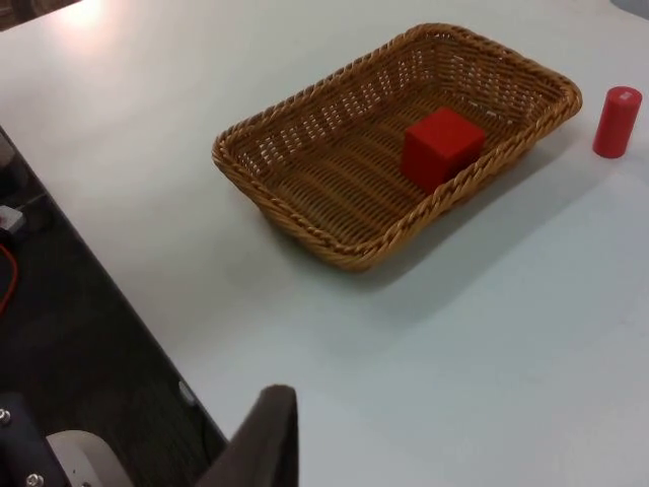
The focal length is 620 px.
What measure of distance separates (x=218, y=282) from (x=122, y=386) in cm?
91.4

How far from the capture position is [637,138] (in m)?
0.60

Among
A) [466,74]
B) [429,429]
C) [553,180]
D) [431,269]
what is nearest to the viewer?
[429,429]

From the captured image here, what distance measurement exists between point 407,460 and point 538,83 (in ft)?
1.21

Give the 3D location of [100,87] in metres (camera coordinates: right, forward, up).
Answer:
(-0.256, 0.717, 0.200)

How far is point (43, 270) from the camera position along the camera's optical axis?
1.56 meters

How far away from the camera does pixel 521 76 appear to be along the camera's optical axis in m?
0.58

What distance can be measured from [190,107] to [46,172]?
0.17 m

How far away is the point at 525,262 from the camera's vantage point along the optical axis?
1.658 ft

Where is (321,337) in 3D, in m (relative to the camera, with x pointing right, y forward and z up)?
(-0.001, 0.468, -0.058)

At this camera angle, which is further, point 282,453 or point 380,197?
point 380,197

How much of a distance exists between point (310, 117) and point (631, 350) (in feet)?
1.10

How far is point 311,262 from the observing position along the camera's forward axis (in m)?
0.52

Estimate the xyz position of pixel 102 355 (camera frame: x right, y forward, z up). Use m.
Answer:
(-0.488, 1.377, -0.209)

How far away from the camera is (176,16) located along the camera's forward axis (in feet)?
2.70

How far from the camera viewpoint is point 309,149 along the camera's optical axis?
0.59m

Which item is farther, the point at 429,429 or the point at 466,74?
the point at 466,74

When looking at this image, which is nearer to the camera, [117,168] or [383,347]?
[383,347]

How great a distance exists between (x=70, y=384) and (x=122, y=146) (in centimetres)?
85.9

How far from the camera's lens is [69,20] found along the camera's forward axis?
2.725 feet

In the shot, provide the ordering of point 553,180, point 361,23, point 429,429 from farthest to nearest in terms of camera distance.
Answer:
1. point 361,23
2. point 553,180
3. point 429,429

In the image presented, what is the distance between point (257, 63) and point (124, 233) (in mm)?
292

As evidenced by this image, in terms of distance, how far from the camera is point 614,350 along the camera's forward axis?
17.53 inches
